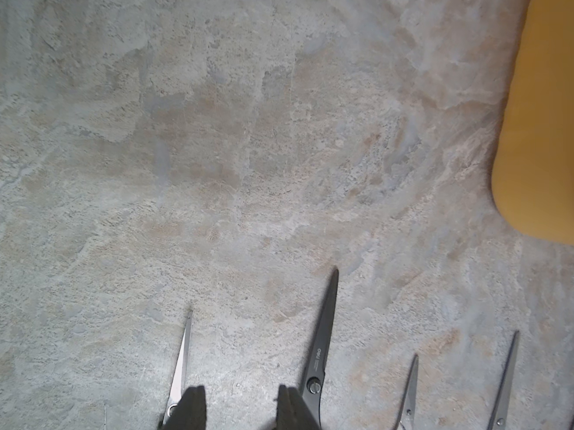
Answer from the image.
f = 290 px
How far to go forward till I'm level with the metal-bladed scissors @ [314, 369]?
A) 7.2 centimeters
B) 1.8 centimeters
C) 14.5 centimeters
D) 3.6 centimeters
A)
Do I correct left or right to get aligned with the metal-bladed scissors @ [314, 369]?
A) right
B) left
A)
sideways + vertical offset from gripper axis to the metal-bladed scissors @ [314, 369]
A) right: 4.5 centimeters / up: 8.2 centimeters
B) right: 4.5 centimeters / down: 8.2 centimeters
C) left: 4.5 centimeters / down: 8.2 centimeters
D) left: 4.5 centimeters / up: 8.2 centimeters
B)
